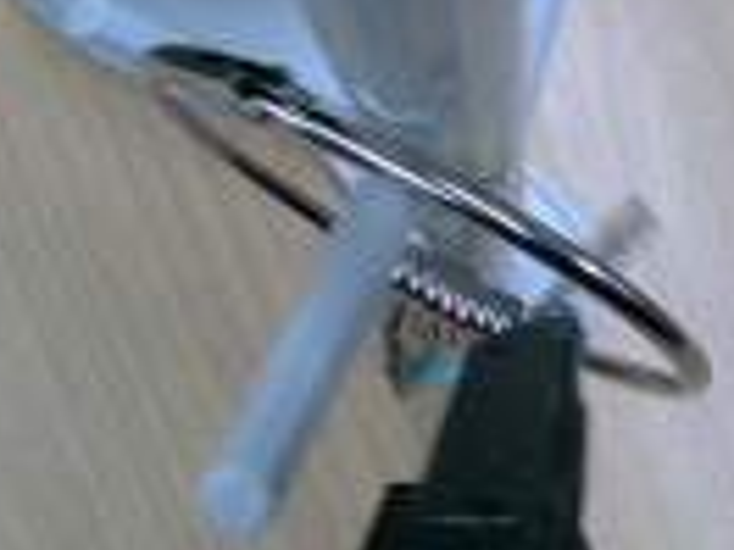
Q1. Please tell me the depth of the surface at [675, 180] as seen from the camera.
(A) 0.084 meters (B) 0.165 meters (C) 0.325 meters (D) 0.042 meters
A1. (C) 0.325 meters

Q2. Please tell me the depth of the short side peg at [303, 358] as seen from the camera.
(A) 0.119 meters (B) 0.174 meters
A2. (A) 0.119 meters

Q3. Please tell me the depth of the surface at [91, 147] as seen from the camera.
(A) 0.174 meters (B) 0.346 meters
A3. (B) 0.346 meters

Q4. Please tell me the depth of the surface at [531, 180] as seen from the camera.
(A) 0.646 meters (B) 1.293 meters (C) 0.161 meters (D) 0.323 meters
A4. (D) 0.323 meters

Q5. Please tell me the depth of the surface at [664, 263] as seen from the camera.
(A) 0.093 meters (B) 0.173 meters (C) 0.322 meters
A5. (C) 0.322 meters

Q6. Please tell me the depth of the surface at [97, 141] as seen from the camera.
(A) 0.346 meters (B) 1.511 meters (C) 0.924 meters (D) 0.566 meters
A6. (A) 0.346 meters

